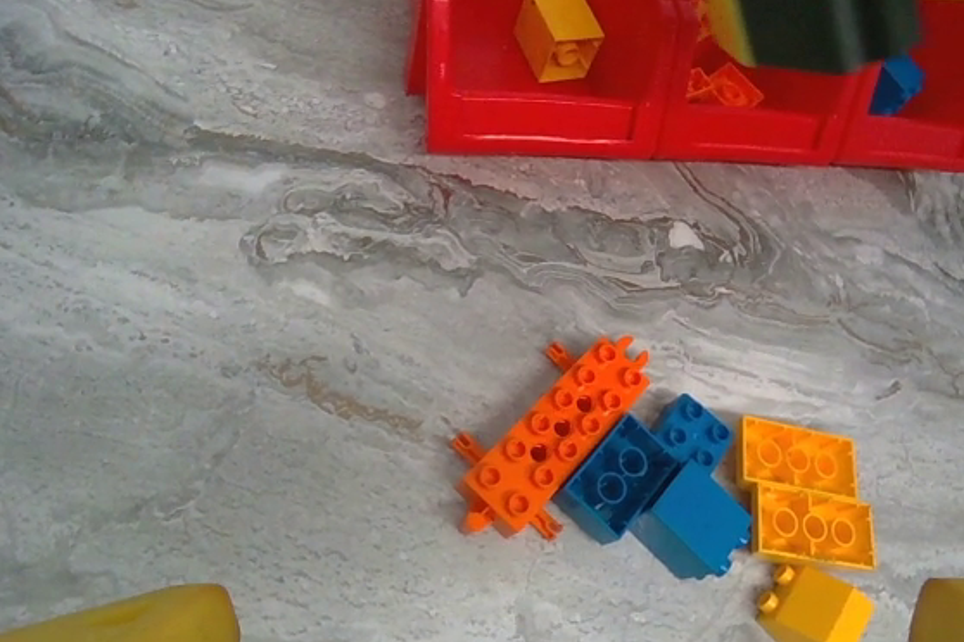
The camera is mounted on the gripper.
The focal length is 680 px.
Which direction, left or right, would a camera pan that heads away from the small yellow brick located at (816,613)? left
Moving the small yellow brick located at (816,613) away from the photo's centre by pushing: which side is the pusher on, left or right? left
